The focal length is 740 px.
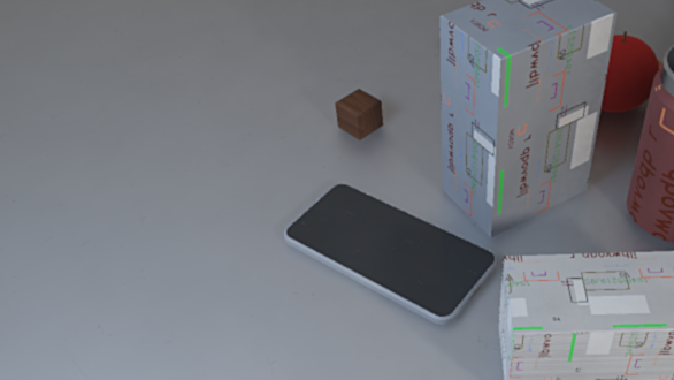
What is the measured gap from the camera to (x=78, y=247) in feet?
2.01

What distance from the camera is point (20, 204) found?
66.1 cm

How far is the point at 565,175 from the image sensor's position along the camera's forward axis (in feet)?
1.87

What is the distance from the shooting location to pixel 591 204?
584mm

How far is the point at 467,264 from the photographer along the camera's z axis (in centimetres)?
54.2

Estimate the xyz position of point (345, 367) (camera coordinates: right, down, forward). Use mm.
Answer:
(6, 120, 497)

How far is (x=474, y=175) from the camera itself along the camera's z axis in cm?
55.3

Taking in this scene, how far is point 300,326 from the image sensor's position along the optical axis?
0.53 metres

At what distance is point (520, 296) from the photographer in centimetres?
43.2

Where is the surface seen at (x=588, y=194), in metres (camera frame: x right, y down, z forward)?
(0.206, 0.003, 0.593)

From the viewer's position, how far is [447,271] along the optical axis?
0.54 meters

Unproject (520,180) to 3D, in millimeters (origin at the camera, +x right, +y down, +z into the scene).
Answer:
(137, -7, 544)
